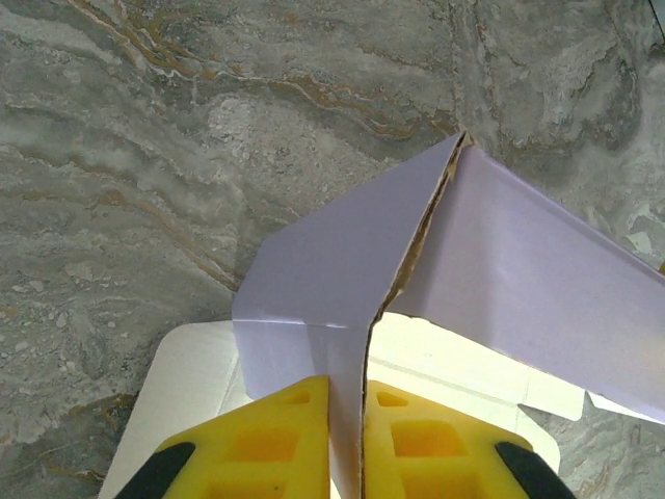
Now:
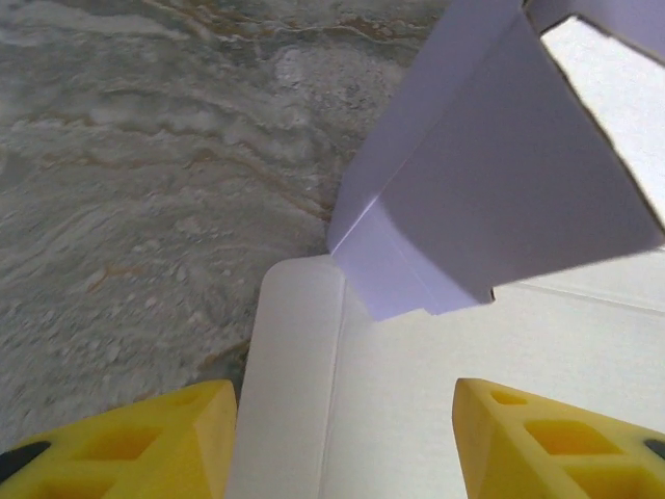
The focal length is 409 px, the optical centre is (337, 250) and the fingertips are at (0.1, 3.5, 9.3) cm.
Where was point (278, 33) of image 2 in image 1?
[221, 78]
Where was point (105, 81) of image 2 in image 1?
[13, 95]
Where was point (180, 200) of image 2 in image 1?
[75, 242]
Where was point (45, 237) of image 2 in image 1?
out of view
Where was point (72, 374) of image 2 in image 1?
out of view
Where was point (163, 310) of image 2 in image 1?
[34, 356]
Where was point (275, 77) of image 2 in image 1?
[207, 125]
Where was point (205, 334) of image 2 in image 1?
[75, 384]
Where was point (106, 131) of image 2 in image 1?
[4, 153]
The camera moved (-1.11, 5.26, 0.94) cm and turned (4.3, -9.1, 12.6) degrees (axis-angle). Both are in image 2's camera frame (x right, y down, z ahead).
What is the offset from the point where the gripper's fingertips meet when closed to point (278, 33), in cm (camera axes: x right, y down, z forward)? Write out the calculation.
In image 1: (221, 78)
Lens distortion: small
With the camera's turn undone = (221, 78) rotated by (-4.3, 9.1, -12.6) degrees = (261, 139)
Disparity in y = 139 - 33 = 106 px
Pixels from centre = 139 - 250 = -111 px
Depth = (focal length * move down - pixels from centre * move ahead) / disparity = (409 * 5.26 - (-111) * 0.94) / 106 = (2151.34 - (-104.34)) / 106 = 2255.68 / 106 = 21.3 cm
Right of the camera = (x - centre x) * depth / focal length = (278 - 337) * 21.3 / 409 = -3.1 cm
Down from the camera = (y - centre y) * depth / focal length = (33 - 250) * 21.3 / 409 = -11.3 cm
Offset = (right, down, depth) - fingertips = (-3.1, -11.3, 21.3) - (0.1, 3.5, 9.3) = (-3.2, -14.8, 12.0) cm
Between the fingers? no
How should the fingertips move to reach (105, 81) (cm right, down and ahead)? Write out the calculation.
In image 1: (13, 95)
Lens distortion: small
With the camera's turn undone = (13, 95) rotated by (-4.3, 9.1, -12.6) degrees = (93, 201)
Disparity in y = 201 - 81 = 120 px
Pixels from centre = 201 - 250 = -49 px
Depth = (focal length * move down - pixels from centre * move ahead) / disparity = (409 * 5.26 - (-49) * 0.94) / 120 = (2151.34 - (-46.06)) / 120 = 2197.4 / 120 = 18.3 cm
Right of the camera = (x - centre x) * depth / focal length = (105 - 337) * 18.3 / 409 = -10.4 cm
Down from the camera = (y - centre y) * depth / focal length = (81 - 250) * 18.3 / 409 = -7.6 cm
Offset = (right, down, depth) - fingertips = (-10.4, -7.6, 18.3) - (0.1, 3.5, 9.3) = (-10.5, -11.1, 9.0) cm
Between the fingers? no
